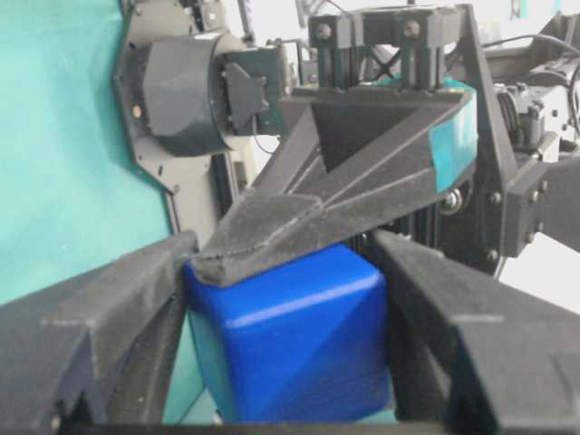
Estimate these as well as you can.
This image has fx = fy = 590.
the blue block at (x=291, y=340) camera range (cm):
12.3
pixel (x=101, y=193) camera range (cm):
50.4
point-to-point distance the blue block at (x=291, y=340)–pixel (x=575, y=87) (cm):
26.3
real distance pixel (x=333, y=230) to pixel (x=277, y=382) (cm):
3.8
